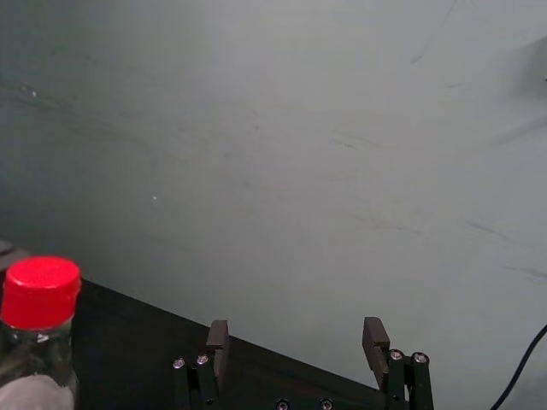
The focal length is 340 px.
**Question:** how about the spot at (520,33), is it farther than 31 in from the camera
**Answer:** No

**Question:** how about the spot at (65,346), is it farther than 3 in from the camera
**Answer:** Yes

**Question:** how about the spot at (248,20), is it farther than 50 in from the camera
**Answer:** No

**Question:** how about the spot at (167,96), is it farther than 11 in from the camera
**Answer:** Yes

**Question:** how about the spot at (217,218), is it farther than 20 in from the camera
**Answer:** Yes

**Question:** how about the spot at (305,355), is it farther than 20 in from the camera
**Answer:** Yes

